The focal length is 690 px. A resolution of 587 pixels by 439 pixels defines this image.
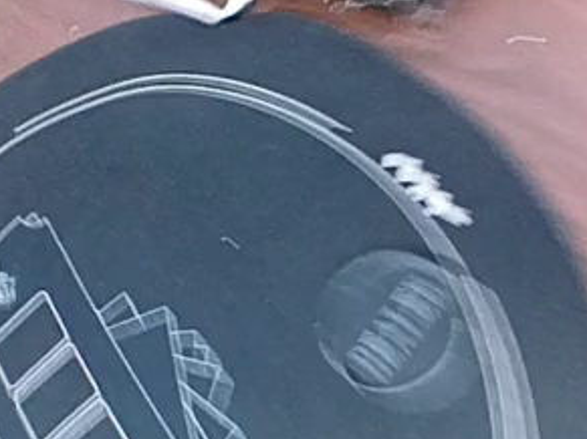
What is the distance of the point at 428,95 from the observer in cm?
32.7

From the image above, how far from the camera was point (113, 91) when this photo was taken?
15.11 inches

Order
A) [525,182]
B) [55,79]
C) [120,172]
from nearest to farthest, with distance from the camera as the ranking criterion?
1. [525,182]
2. [120,172]
3. [55,79]

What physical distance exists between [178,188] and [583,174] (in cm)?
19.7

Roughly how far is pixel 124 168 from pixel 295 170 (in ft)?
0.32

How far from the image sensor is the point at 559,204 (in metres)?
0.29

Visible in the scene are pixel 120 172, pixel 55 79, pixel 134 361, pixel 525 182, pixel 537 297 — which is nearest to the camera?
pixel 537 297

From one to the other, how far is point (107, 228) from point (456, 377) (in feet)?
0.63

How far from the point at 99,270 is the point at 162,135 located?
78mm

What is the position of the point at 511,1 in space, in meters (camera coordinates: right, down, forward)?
(0.112, -0.119, 0.340)

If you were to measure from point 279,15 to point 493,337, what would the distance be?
0.21m

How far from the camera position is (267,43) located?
0.36m

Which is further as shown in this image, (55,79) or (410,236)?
(55,79)

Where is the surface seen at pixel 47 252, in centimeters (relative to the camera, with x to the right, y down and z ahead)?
(-13.3, 1.5, 35.5)

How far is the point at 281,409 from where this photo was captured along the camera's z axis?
0.948 ft

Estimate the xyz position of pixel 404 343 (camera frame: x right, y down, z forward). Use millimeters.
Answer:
(46, 52, 282)

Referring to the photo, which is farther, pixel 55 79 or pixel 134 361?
pixel 55 79

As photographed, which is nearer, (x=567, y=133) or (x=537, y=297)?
(x=537, y=297)

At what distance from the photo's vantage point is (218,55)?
370mm

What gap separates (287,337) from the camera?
300 mm

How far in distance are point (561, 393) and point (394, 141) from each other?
14.0 centimetres

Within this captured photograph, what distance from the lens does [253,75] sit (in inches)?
14.09

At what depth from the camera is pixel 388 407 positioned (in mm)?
276
